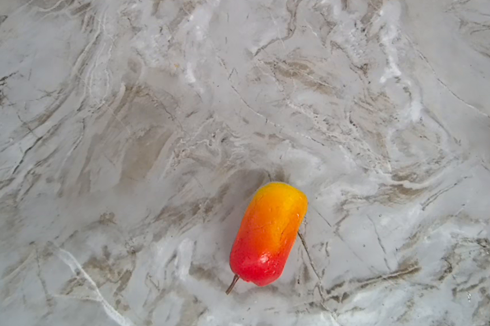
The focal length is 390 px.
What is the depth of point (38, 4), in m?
0.409
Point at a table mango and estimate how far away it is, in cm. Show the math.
Pixel: (266, 232)
Edges: (238, 231), (291, 251)
Size in the image = sqrt((291 - 238)^2 + (251 - 231)^2) = 57 px
True size: about 4.1 cm
Depth = focal length * true size / size in the image = 390 * 4.1 / 57 = 28.1 cm
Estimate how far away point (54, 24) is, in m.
0.399
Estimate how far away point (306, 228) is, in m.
0.320
